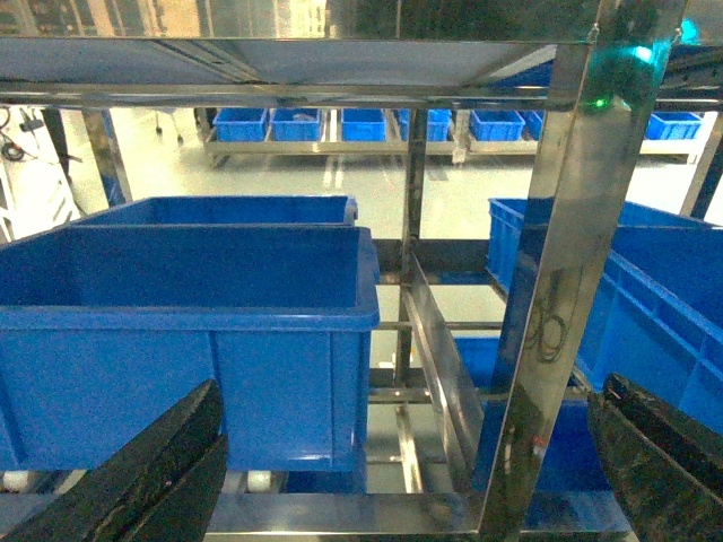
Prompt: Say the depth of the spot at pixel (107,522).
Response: 6.3 cm

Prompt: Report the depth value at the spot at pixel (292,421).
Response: 41.5 cm

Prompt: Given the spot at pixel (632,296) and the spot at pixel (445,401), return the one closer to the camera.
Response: the spot at pixel (632,296)

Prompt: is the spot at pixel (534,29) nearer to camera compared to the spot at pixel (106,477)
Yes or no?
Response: no

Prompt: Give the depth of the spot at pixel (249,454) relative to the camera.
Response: 43.2 cm

